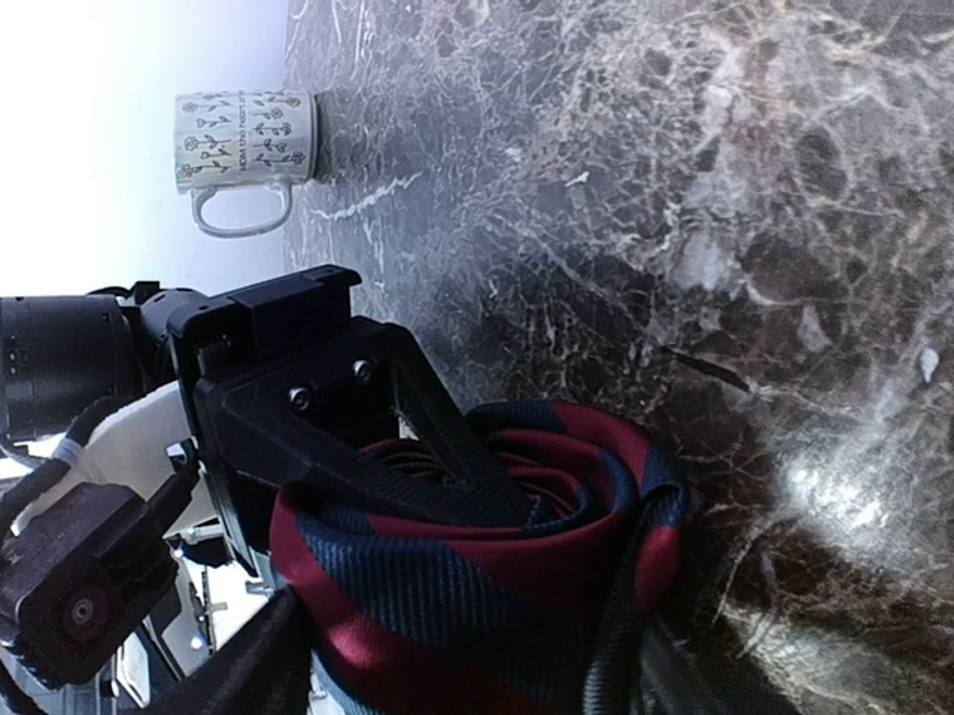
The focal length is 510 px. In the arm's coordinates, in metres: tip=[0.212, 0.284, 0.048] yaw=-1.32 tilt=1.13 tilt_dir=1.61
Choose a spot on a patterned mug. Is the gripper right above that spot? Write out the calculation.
Patterned mug: at (236, 137)
Going straight down, the gripper lands at: (622, 557)
Gap right in the image ≈ -0.345 m
Gap up in the image ≈ 0.155 m
Image right, in the arm's axes = (cos(yaw), sin(yaw)) = (cos(-1.32), sin(-1.32)) = (0.248, -0.969)
Image up, in the arm's axes = (-sin(yaw), cos(yaw)) = (0.969, 0.248)
Move = gap right × image right + gap up × image up = -0.345 × (0.248, -0.969) + 0.155 × (0.969, 0.248) = (0.065, 0.373) m
Target = tip + move = (0.212, 0.284) + (0.065, 0.373) = (0.277, 0.657) m
Distance to move = √(0.065² + 0.373²) = 0.379 m
Lined up (within 0.02 m)? 0.379 ≥ 0.02, so no
